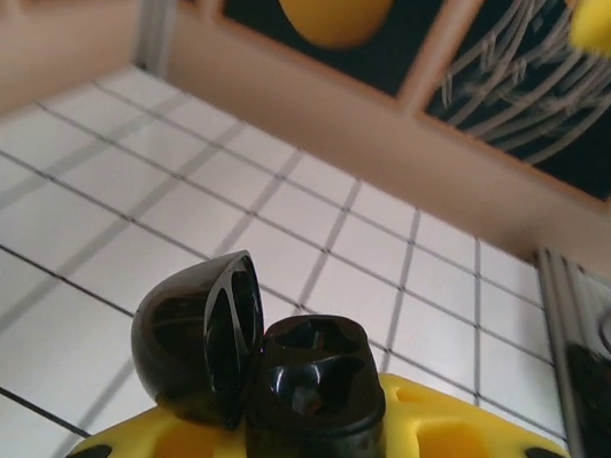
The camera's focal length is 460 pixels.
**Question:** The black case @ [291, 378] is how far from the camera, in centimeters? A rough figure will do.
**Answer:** 8 cm

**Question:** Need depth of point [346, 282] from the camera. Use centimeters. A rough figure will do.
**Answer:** 52 cm

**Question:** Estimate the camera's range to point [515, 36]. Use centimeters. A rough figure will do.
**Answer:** 60 cm

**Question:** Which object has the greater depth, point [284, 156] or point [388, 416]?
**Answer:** Point [284, 156]

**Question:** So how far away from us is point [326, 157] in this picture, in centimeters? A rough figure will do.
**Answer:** 77 cm

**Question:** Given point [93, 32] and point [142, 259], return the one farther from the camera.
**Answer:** Point [93, 32]

